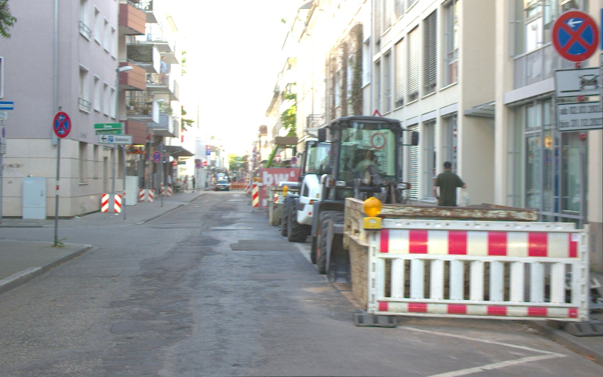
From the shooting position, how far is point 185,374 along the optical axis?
8056mm

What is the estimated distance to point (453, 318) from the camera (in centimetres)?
1144

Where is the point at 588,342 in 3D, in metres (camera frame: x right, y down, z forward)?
(2.71, 1.47, 10.07)

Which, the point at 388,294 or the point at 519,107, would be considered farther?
the point at 519,107

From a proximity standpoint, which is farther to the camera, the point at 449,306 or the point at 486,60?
the point at 486,60

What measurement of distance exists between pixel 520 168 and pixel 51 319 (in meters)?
14.3

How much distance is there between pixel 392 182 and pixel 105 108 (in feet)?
91.5

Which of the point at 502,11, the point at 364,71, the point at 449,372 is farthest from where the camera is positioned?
the point at 364,71

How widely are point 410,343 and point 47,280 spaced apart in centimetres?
813

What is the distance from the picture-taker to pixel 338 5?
2726 inches

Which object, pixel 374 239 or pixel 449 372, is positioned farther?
pixel 374 239

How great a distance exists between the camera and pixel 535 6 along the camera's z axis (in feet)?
72.9

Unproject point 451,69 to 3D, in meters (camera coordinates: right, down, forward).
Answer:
(4.35, -3.25, 30.74)

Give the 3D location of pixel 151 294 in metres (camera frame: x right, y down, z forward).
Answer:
(-1.90, 1.41, 13.84)

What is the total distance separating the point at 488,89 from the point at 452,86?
8.67 feet

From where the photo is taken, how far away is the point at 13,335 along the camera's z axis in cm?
1023

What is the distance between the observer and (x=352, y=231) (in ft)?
50.9

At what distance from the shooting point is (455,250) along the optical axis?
10925 millimetres

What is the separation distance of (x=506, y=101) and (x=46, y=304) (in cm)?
1371

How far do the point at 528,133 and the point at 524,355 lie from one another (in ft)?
47.9

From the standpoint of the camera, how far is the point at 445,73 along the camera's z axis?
103 ft

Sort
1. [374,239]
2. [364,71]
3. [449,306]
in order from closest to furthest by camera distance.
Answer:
[449,306]
[374,239]
[364,71]

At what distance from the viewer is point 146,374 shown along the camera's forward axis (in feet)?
26.4
